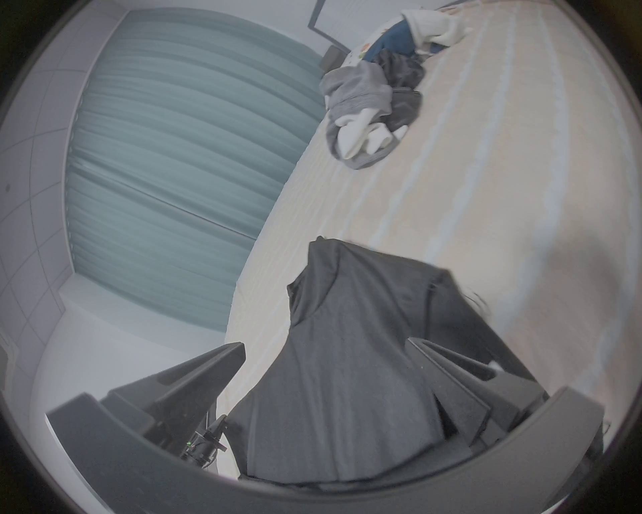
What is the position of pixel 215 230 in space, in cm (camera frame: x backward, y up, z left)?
(-148.1, 24.4, 99.8)

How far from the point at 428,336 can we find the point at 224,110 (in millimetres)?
1716

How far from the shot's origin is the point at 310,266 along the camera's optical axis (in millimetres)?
278

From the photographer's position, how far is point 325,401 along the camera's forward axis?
0.170m

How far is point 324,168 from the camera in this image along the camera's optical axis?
0.486 metres

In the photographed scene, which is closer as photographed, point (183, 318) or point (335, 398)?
point (335, 398)

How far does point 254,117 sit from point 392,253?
5.102ft

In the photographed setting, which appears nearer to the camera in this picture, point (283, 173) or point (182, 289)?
point (283, 173)

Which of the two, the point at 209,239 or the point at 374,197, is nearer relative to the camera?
the point at 374,197

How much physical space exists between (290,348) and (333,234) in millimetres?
212

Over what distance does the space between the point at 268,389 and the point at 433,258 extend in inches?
14.40

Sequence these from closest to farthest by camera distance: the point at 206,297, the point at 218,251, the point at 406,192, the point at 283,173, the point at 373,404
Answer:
1. the point at 373,404
2. the point at 406,192
3. the point at 283,173
4. the point at 218,251
5. the point at 206,297

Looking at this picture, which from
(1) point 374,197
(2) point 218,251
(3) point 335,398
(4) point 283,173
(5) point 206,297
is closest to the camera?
(3) point 335,398

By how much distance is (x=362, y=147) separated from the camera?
26.5cm

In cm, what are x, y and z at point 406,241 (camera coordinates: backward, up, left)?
(-17.0, 1.5, -9.0)

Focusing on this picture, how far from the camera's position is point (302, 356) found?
0.793 feet

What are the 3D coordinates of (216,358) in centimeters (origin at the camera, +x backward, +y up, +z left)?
(-6.5, -4.7, 4.8)

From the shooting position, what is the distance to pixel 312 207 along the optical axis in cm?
44.3

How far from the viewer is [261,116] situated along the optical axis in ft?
3.636

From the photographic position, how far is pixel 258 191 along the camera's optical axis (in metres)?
1.410

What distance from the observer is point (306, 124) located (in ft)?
4.011

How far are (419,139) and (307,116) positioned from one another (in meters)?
1.429

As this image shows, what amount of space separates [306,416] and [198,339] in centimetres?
252.3
